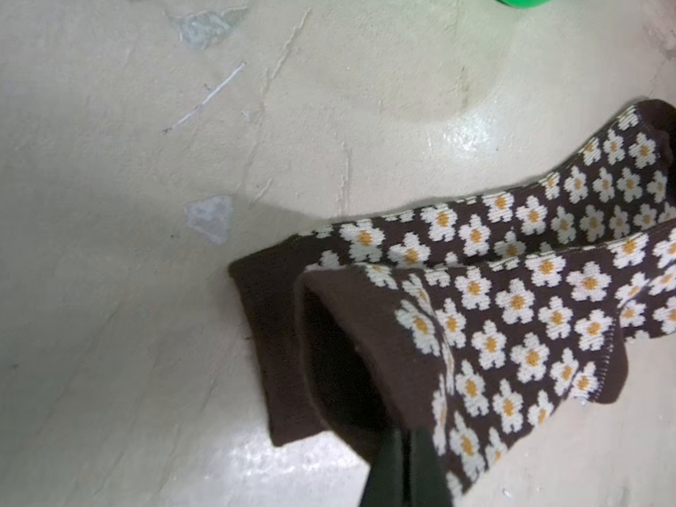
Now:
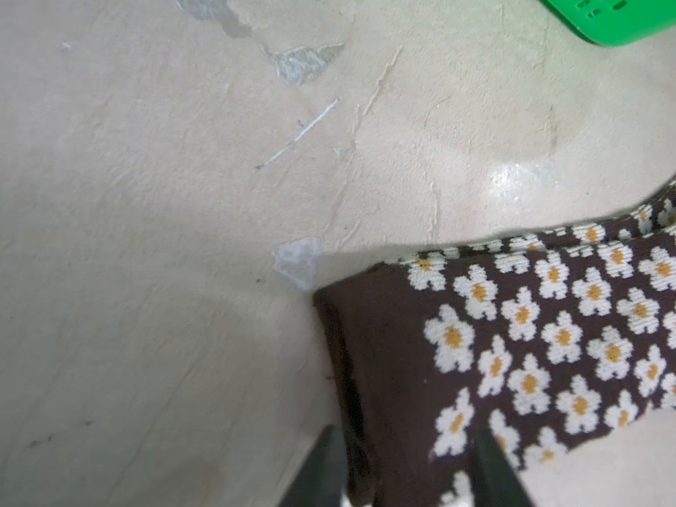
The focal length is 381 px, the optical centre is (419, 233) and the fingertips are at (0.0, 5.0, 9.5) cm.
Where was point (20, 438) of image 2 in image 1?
out of view
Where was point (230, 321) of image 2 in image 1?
[147, 273]
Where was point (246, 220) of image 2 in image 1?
[157, 180]
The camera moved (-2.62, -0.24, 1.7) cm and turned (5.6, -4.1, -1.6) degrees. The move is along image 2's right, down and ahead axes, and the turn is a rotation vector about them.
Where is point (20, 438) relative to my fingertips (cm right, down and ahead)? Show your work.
Same point in image 1: out of view, so can't triangulate
Depth ≈ 9.9 cm
Right of the camera ≈ -10.4 cm
Down from the camera ≈ 5.0 cm
From the fingertips = (right, down, depth) - fingertips = (-10.4, 5.0, 9.9) - (0.0, 5.0, 9.5) = (-10.4, 0.0, 0.4) cm
Between the fingers? no
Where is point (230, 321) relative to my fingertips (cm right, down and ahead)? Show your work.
Same point in image 1: (147, 273)
Lens distortion: small
Corrected for the turn = (147, 273) rotated by (-5.6, 4.1, 1.6) degrees = (181, 301)
Disparity in x = 181 - 230 = -49 px
Pixels from centre = 181 - 419 = -238 px
Depth = (focal length * move right - pixels from centre * move ahead) / disparity = (381 * (-2.62) - (-238) * 1.7) / (-49) = (-998.22 - (-404.6)) / (-49) = -593.62 / (-49) = 12.1 cm
Right of the camera ≈ -6.0 cm
Down from the camera ≈ 2.6 cm
From the fingertips = (right, down, depth) - fingertips = (-6.0, 2.6, 12.1) - (0.0, 5.0, 9.5) = (-6.0, -2.4, 2.6) cm
Between the fingers? no
